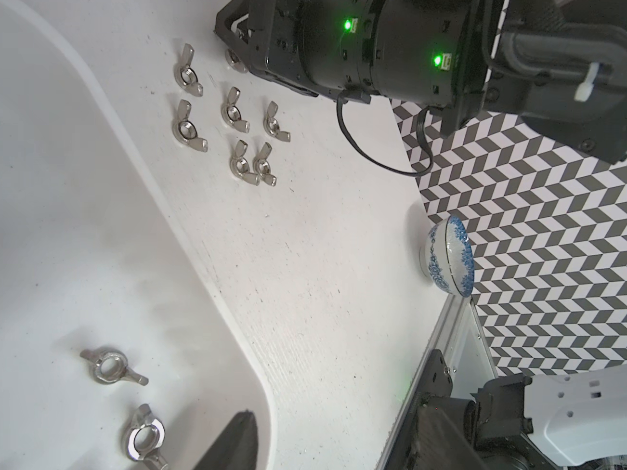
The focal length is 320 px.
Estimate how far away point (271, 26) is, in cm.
19.4
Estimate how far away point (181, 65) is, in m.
0.220
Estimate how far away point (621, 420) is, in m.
0.237
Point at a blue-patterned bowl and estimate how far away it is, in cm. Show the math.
Location: (448, 259)
Endpoints: (448, 217), (450, 293)
Apparent size = sqrt((450 - 448)^2 + (293 - 217)^2) = 76 px
True size ≈ 10.5 cm
Depth = focal length * true size / apparent size = 320 * 10.5 / 76 = 44.2 cm
